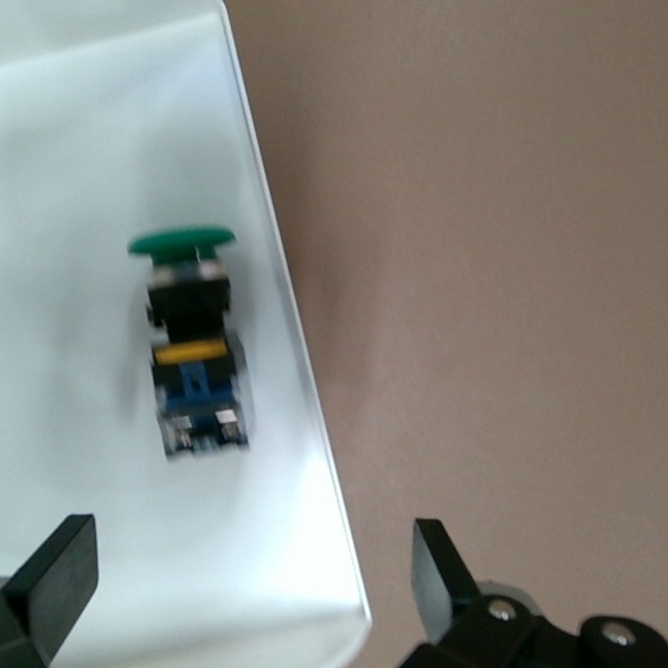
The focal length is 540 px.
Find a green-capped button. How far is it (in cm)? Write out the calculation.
Position in the image: (187, 334)
Edges: (179, 228), (211, 449)
Size in the image = √((211 − 179)² + (449 − 228)²) = 223 px
True size ≈ 8.0 cm
Distance = focal length × true size ÷ size in the image = 540 × 8.0 ÷ 223 = 19.4 cm
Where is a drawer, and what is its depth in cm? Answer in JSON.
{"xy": [14, 280], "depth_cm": 22.2}
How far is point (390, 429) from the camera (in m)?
0.295
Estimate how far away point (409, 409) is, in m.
0.294
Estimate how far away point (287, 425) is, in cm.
22.1
